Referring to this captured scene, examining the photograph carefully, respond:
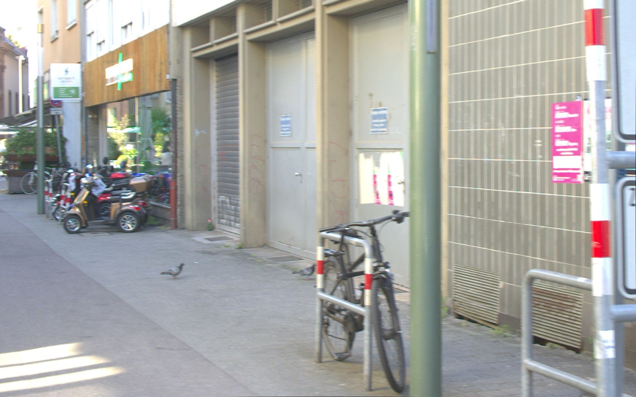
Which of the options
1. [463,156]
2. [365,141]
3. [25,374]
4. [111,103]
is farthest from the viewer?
[111,103]

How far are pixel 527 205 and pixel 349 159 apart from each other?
4888 mm

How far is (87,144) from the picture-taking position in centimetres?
3753

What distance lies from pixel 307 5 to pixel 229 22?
3560mm

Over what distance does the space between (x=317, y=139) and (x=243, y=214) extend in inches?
173

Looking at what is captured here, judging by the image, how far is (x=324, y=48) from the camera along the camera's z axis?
49.0 ft

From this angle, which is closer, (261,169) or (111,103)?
(261,169)

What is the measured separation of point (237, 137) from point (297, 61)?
4007 millimetres

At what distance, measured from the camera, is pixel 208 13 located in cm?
1905

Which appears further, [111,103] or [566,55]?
[111,103]

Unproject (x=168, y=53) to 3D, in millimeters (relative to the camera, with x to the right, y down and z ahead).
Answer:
(-2831, -2697, 21790)

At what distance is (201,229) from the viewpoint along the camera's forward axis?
2046 centimetres

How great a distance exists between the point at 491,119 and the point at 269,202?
25.7 feet

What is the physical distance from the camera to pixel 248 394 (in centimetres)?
723

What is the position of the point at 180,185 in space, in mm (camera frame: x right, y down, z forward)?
(-2487, -168, 20846)

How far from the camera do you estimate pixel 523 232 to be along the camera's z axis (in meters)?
9.03

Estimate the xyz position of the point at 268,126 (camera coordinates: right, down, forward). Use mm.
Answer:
(-710, -1009, 17044)

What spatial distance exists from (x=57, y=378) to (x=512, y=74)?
168 inches

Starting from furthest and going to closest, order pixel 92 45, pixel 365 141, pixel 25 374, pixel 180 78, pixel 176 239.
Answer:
pixel 92 45
pixel 180 78
pixel 176 239
pixel 365 141
pixel 25 374

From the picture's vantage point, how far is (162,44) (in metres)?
22.4

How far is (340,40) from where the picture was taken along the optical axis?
1360cm

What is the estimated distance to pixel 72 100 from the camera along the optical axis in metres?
36.9
